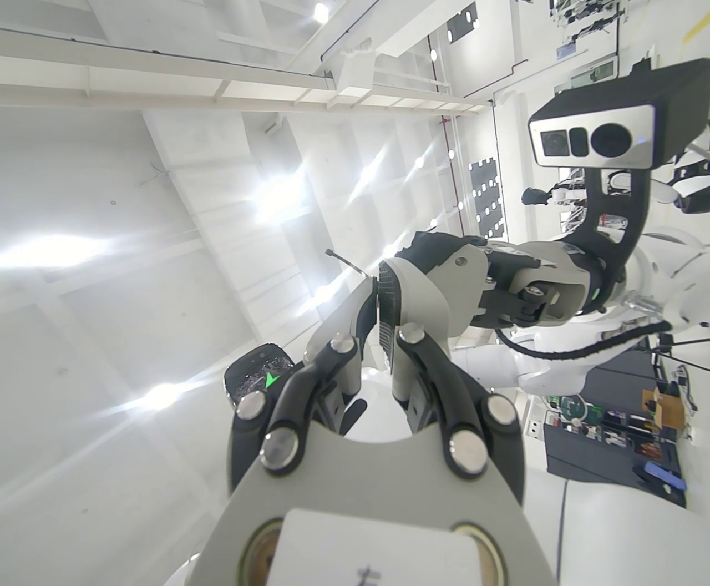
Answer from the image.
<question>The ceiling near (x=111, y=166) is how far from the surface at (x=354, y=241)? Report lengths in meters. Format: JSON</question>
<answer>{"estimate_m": 2.72}</answer>
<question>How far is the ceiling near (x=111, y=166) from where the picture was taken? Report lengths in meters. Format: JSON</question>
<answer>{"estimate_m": 2.17}</answer>
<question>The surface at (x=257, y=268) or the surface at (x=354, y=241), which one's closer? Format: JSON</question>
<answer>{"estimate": "surface at (x=257, y=268)"}</answer>
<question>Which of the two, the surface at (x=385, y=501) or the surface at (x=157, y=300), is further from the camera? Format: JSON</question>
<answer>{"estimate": "surface at (x=157, y=300)"}</answer>
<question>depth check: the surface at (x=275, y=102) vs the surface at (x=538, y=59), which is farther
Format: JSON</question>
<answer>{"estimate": "surface at (x=538, y=59)"}</answer>
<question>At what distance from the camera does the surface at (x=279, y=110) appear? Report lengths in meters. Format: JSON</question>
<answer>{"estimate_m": 2.75}</answer>
